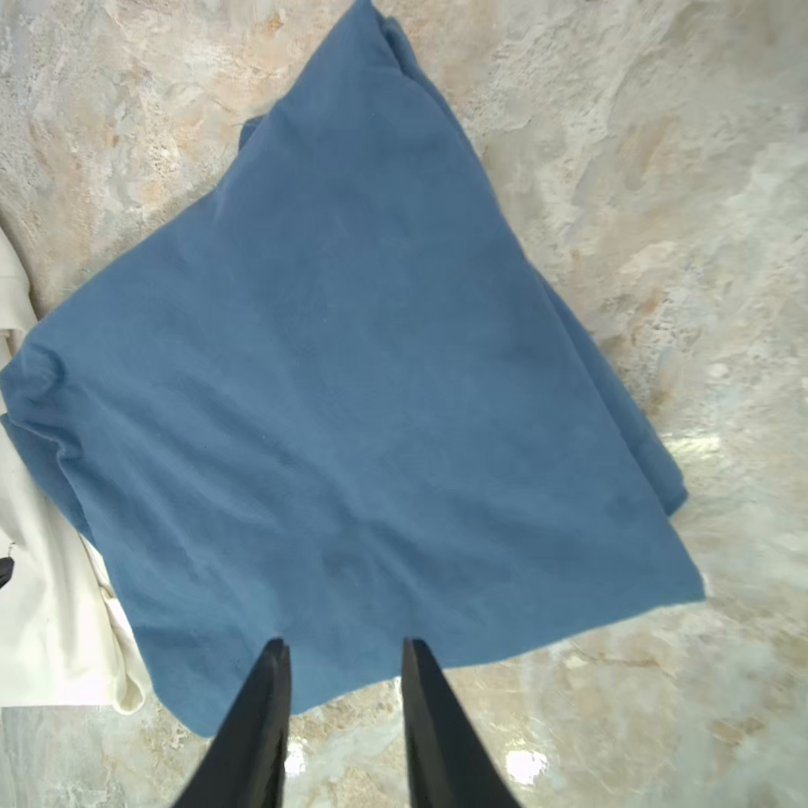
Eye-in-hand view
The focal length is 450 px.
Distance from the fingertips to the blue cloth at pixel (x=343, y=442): 0.099 m.
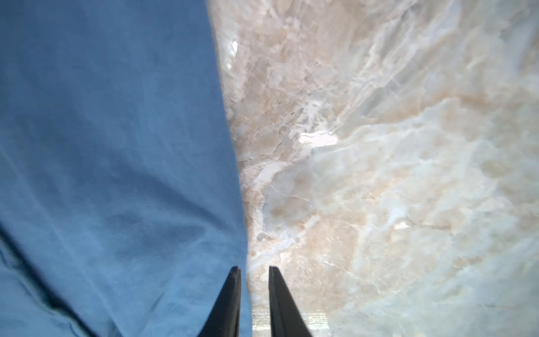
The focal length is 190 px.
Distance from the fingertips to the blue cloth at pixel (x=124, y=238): 0.081 m.
